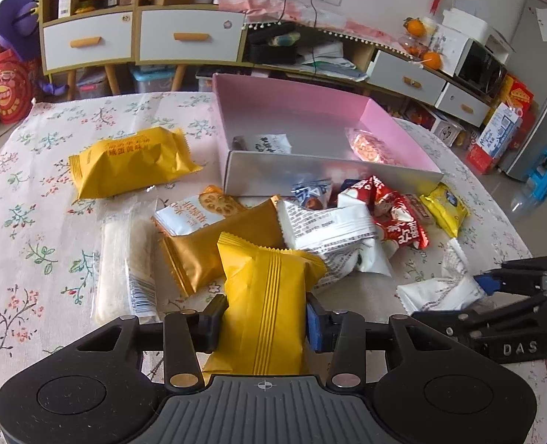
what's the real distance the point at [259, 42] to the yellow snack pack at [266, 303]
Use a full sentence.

The distance separating the point at [259, 42] and the yellow snack pack at [266, 303] is roughly 102.1 cm.

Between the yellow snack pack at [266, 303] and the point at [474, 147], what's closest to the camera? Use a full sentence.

When the yellow snack pack at [266, 303] and the point at [474, 147] are compared by distance to the camera, the closer is the yellow snack pack at [266, 303].

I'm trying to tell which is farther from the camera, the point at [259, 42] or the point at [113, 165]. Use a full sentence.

Checking the point at [259, 42] against the point at [113, 165], the farther from the camera turns out to be the point at [259, 42].

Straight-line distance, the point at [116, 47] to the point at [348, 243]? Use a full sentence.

Between the point at [116, 47] and the point at [348, 243], the distance is 103.6 cm.

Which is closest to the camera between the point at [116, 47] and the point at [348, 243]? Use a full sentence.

Measured from the camera, the closer of the point at [116, 47] and the point at [348, 243] is the point at [348, 243].

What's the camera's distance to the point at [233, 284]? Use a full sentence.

The camera is separated from the point at [233, 284] by 13.6 cm.

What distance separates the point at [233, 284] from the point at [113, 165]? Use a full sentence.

Between the point at [233, 284] and the point at [113, 165], the distance is 14.8 cm.

